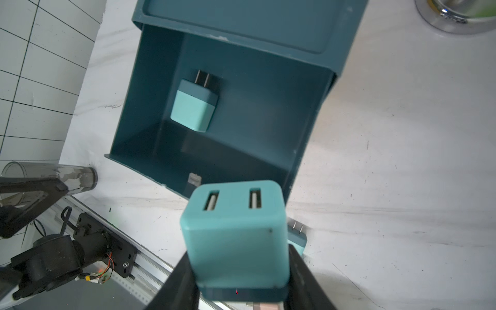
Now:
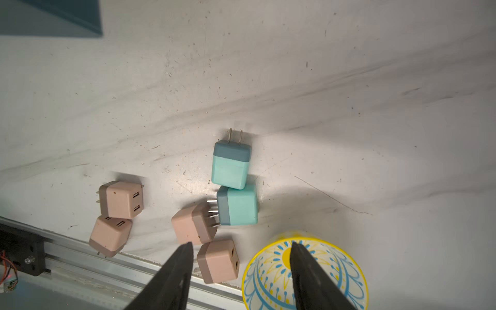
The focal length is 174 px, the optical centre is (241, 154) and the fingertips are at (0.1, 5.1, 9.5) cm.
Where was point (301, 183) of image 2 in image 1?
[336, 270]
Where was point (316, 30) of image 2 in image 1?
[360, 178]
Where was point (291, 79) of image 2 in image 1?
[339, 201]
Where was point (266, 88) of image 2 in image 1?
[322, 201]
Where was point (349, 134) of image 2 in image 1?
[374, 247]
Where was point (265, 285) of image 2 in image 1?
out of view
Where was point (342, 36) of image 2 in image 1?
[376, 186]
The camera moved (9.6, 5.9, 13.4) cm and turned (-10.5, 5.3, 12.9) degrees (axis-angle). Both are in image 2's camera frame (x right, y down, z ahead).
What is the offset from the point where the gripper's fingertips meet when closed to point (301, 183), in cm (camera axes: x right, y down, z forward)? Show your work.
In image 1: (336, 270)
Lens distortion: small
Without the rotation = (336, 270) rotated by (10.5, -5.3, -12.9) degrees = (326, 206)
Shift in x = 326 - 301 = 25 px
Pixels from centre = 326 - 241 = 85 px
Depth = (focal length * move right - pixels from centre * move ahead) / shift = (174 * 9.6 - 85 * 13.4) / 25 = (1670.4 - 1139) / 25 = 531.4 / 25 = 21.3 cm
Right of the camera ≈ 7.3 cm
Down from the camera ≈ 3.3 cm
From the fingertips = (right, down, depth) - fingertips = (7.3, 3.3, 21.3) - (0.1, 5.1, 9.5) = (7.2, -1.8, 11.8) cm
Is that point where the fingertips would close? no
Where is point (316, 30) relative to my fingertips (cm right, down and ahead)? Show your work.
In image 1: (360, 178)
Lens distortion: small, but non-square pixels can throw off triangulation
Depth by eye ≈ 18.3 cm
Right of the camera ≈ 7.9 cm
Down from the camera ≈ -12.3 cm
From the fingertips = (right, down, depth) - fingertips = (7.9, -12.3, 18.3) - (0.1, 5.1, 9.5) = (7.8, -17.4, 8.8) cm
Is that point where the fingertips would close? no
